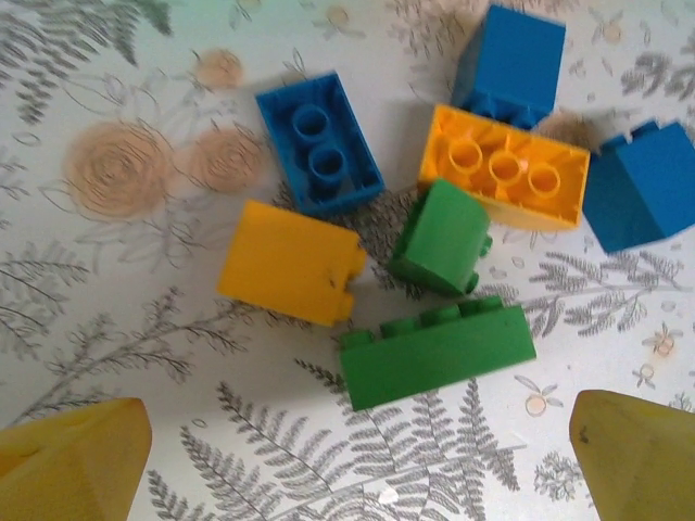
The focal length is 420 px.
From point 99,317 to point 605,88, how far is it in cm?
23.9

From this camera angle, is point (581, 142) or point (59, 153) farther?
point (581, 142)

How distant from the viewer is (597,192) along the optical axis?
6.80 inches

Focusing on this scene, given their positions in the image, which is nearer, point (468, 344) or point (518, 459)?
point (468, 344)

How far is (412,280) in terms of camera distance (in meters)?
0.17

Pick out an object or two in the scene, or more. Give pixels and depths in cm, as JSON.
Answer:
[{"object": "tabletop", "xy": [109, 282], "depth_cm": 15.7}, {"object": "long green brick", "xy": [437, 352], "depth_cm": 13.5}]

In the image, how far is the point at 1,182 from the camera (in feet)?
0.52

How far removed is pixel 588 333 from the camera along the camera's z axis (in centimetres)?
17.6

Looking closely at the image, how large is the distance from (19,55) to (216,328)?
135 mm

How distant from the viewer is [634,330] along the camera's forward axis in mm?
179

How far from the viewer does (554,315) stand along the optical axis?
0.576 ft

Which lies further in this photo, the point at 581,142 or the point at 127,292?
the point at 581,142

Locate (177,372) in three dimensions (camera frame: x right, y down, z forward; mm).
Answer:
(-64, 41, 154)

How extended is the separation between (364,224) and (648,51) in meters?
0.17

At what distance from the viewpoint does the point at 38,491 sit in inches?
2.55

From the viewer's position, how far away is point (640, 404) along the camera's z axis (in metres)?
0.08

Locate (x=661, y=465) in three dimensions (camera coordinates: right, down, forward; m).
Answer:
(0.050, 0.033, 0.067)

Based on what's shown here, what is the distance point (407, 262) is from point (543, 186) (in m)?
0.07
